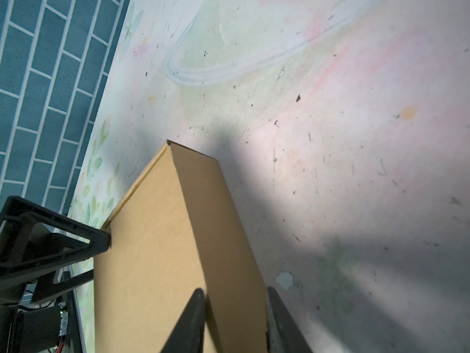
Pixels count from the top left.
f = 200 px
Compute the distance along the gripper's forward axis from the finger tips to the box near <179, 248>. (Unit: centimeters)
2.8 centimeters.

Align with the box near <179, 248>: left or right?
Left.

